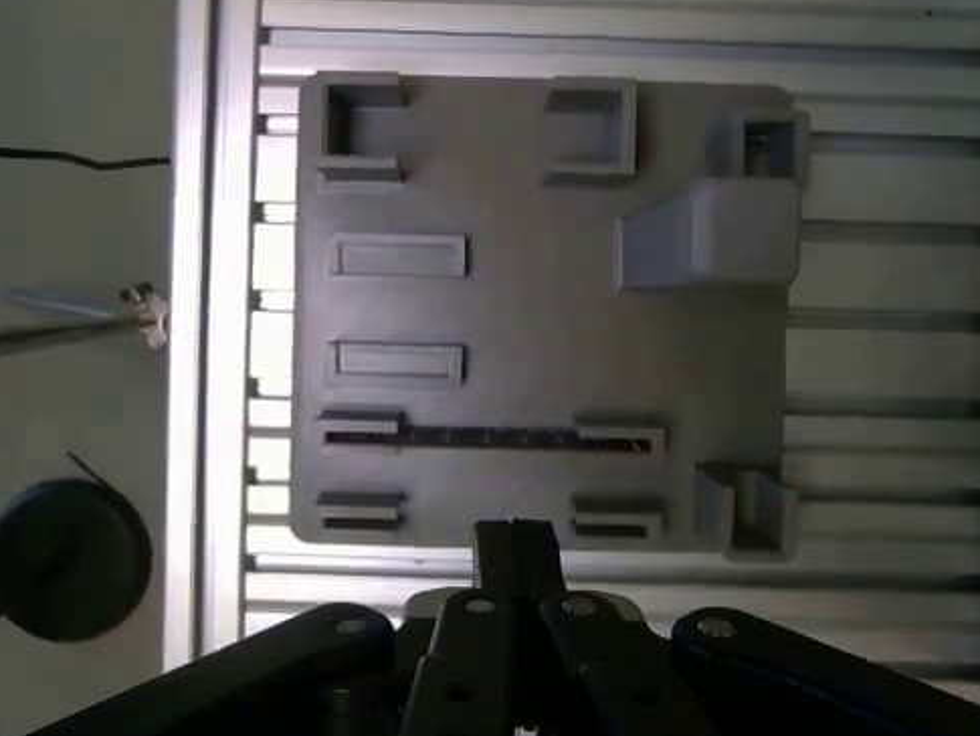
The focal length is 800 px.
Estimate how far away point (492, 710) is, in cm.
8.8
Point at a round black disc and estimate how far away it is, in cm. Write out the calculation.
Position in the image: (71, 555)
Edges: (69, 480), (69, 639)
Span in pixels = 639 − 480 = 159 px
True span ≈ 23.2 cm
Depth = focal length × true span / span in pixels = 800 × 23.2 / 159 = 116.7 cm
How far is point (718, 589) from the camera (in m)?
0.358
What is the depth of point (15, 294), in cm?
116.1
